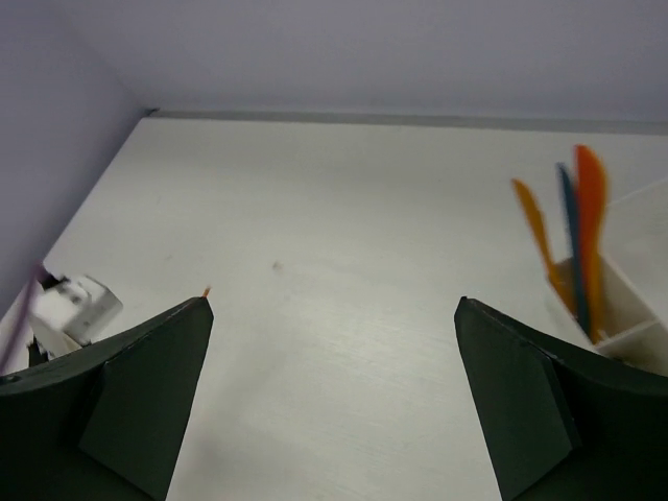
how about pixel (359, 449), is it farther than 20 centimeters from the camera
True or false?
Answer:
True
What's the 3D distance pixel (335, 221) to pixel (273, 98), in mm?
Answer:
The distance is about 286 millimeters.
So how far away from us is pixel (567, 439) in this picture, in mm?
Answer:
Approximately 77 millimeters.
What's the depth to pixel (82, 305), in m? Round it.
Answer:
Roughly 0.31 meters.
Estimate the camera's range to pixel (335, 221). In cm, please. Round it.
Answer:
Estimated at 56 centimeters.
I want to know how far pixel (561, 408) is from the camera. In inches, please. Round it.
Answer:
About 3 inches.
